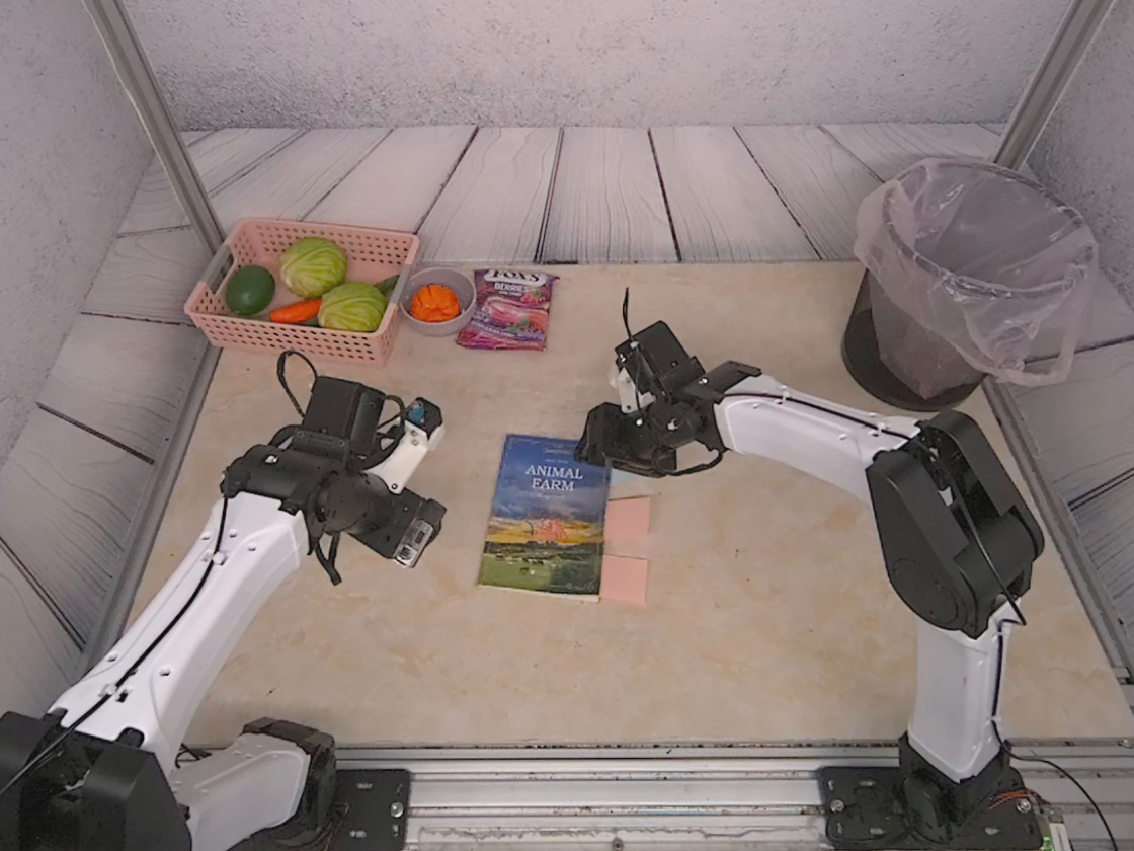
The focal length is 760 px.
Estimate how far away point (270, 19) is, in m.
0.964
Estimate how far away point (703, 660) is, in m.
0.844
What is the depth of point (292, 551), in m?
0.547
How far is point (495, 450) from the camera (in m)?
1.018
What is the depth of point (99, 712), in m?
0.418
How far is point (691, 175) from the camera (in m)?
1.141
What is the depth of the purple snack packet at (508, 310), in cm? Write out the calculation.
True size ~ 11.7 cm
Endpoints: (468, 307), (547, 314)
Apparent size = sqrt((547 - 468)**2 + (314 - 307)**2) = 79 px
Depth = focal length * true size / apparent size = 760 * 11.7 / 79 = 112.6 cm
